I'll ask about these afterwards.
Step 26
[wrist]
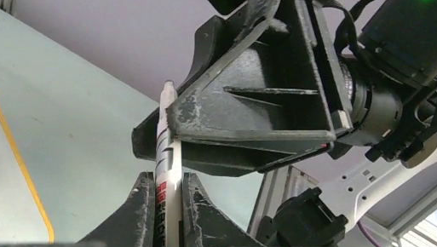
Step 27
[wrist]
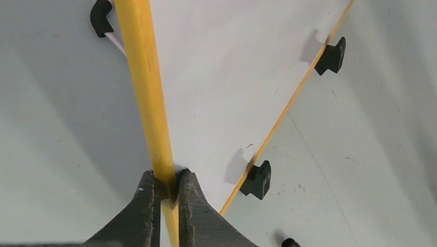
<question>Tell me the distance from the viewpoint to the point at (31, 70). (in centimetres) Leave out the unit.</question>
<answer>20.6</answer>
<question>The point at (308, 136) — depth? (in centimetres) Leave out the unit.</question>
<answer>33.1</answer>
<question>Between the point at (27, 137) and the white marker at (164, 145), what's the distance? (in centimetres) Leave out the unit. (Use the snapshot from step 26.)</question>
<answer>48.6</answer>
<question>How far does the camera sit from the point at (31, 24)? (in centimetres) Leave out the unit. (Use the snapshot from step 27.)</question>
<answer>21.2</answer>
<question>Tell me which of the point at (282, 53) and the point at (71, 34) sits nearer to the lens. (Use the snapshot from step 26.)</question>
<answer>point at (282, 53)</answer>
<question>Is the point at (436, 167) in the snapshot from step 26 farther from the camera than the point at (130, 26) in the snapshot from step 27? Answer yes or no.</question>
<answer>yes</answer>
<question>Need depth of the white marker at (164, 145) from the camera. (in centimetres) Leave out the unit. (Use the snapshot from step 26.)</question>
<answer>13.5</answer>
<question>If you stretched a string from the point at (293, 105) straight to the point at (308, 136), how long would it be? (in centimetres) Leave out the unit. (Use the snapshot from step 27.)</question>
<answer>3.1</answer>
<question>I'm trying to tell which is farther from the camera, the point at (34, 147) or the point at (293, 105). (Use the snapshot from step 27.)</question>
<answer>point at (293, 105)</answer>
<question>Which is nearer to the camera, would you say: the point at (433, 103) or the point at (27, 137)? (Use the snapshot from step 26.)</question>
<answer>point at (433, 103)</answer>
